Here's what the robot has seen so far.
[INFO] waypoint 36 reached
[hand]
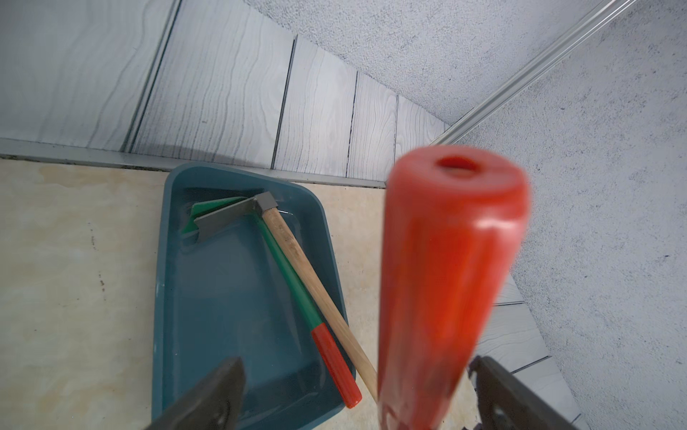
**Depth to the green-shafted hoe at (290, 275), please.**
around 37 centimetres

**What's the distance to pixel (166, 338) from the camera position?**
around 29 centimetres

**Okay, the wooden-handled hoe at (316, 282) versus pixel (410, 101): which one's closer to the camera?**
the wooden-handled hoe at (316, 282)

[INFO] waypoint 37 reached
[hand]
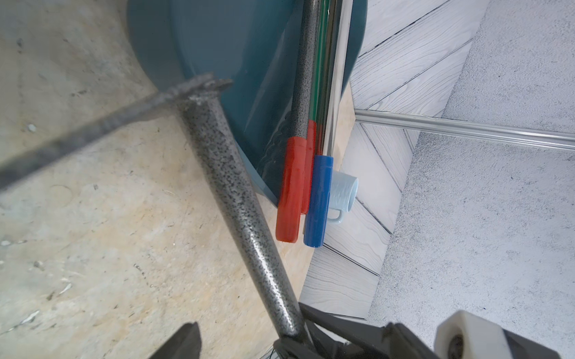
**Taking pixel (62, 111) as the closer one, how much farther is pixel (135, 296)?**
around 6 centimetres

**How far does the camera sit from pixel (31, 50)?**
around 13 centimetres

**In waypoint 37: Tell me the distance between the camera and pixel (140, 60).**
around 16 centimetres

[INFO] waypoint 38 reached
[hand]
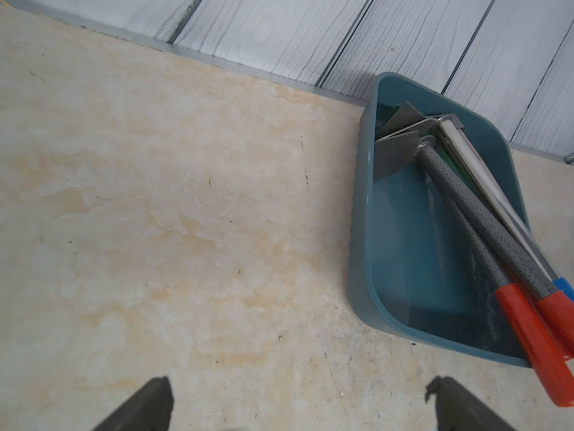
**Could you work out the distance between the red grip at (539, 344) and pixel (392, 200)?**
around 22 centimetres

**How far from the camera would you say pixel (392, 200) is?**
around 39 centimetres

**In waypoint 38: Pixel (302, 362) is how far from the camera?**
around 26 centimetres

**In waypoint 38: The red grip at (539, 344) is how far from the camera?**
around 25 centimetres

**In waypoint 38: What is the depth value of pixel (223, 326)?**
around 26 centimetres

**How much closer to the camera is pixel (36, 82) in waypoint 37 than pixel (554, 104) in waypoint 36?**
41 centimetres

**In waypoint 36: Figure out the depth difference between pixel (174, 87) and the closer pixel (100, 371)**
around 6 centimetres

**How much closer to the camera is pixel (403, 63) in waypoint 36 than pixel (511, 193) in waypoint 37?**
17 centimetres

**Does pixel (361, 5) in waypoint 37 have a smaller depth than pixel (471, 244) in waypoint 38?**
no

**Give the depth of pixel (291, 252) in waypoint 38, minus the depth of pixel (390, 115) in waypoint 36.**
-23 centimetres

